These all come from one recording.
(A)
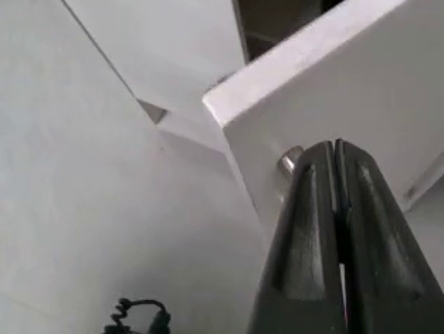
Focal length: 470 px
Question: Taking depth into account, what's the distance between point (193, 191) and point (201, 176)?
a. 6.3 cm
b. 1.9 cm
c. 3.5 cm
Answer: c

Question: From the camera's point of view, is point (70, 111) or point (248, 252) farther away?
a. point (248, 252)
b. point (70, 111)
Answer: b

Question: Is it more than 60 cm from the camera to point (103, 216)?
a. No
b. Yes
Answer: b

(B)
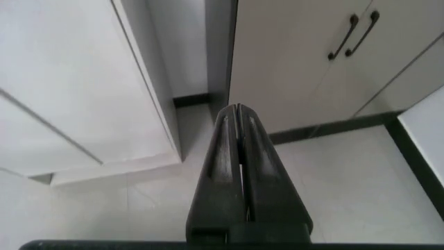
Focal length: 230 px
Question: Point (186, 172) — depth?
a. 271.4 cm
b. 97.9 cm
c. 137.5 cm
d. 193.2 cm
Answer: b

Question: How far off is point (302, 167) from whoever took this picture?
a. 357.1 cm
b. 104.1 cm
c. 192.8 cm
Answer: b

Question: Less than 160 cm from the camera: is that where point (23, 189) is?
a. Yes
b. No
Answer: a

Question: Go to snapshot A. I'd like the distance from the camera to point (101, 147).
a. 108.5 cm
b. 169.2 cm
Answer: a

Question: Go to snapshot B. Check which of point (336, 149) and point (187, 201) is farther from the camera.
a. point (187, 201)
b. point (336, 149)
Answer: b

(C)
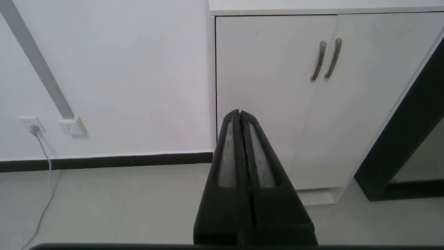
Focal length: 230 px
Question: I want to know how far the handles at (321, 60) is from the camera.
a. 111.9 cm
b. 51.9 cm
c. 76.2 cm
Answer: b

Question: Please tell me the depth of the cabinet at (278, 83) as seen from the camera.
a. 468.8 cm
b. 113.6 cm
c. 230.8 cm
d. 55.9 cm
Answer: d

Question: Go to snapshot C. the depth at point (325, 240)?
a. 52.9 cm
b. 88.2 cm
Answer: b

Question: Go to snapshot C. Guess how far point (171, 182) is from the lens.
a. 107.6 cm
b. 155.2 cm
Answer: a

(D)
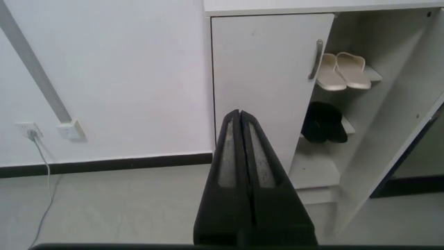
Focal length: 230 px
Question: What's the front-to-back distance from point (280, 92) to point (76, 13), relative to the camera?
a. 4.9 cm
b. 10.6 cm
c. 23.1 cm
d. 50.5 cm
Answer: b

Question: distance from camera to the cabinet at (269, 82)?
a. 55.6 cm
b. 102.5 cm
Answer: a

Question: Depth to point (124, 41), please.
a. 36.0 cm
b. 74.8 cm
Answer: b

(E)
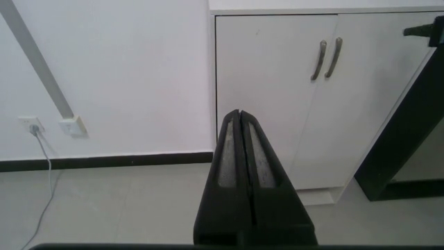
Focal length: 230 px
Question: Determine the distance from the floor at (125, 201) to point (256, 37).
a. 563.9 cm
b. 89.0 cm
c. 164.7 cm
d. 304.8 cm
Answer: b

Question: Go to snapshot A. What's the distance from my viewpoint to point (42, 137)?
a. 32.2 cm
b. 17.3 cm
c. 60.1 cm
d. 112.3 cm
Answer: d

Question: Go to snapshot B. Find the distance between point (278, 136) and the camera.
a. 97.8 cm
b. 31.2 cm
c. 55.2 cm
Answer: a

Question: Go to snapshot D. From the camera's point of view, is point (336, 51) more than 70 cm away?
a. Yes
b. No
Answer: a

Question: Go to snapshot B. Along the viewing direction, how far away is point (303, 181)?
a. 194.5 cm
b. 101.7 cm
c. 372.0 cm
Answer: b

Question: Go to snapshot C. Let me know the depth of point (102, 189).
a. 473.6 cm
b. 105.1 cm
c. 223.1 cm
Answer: b

